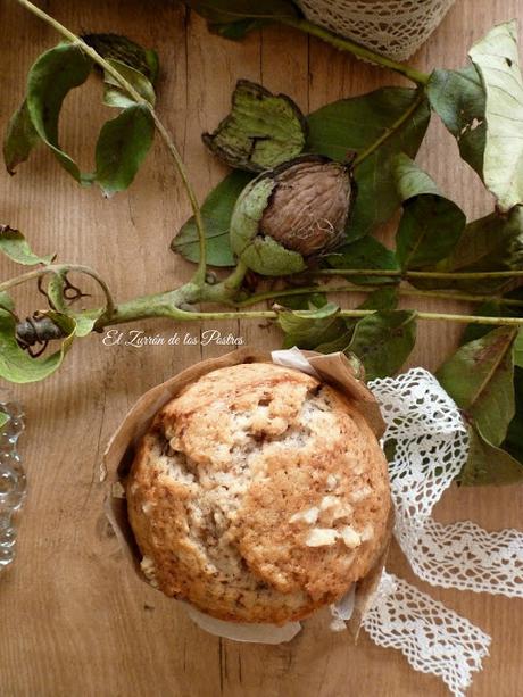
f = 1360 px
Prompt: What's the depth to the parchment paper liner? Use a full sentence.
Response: The camera is separated from the parchment paper liner by 40.4 centimetres.

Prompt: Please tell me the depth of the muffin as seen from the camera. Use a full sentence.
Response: The camera's distance to the muffin comes out to 37.6 centimetres.

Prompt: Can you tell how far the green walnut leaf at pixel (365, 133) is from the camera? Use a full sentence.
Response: Along the camera's viewing axis, the green walnut leaf at pixel (365, 133) is 43.8 centimetres out.

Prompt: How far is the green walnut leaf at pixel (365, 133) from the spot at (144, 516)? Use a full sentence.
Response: distance from the green walnut leaf at pixel (365, 133) to the spot at (144, 516) is roughly 14.3 centimetres

